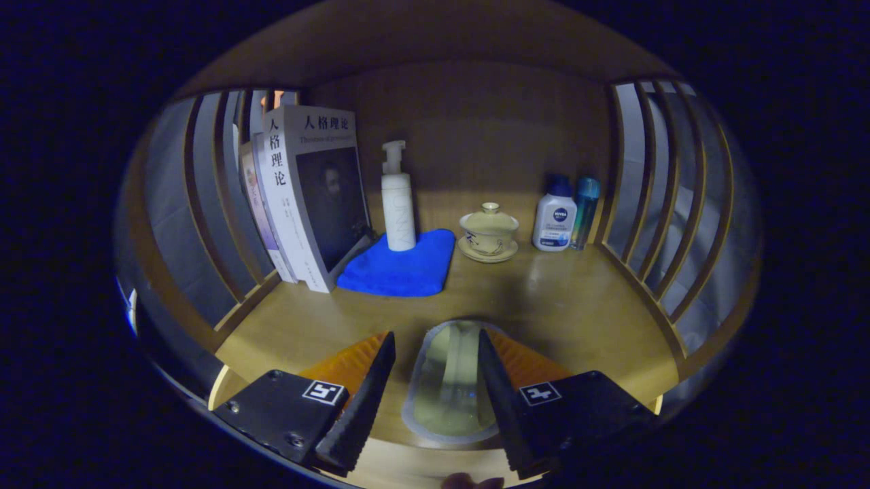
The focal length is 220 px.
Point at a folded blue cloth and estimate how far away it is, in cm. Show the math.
Position in the image: (401, 268)
Edges: (349, 263), (449, 263)
Size in pixels = 449 - 349 = 100 px
True size ~ 12.8 cm
Distance = focal length * true size / size in pixels = 220 * 12.8 / 100 = 28.2 cm
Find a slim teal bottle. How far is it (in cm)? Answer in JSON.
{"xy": [584, 210], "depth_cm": 27.8}
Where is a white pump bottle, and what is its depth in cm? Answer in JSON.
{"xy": [397, 200], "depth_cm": 28.9}
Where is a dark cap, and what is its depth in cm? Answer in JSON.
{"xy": [560, 187], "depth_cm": 26.0}
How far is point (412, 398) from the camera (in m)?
0.121
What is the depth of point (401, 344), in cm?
17.7
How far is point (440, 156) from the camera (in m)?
0.291
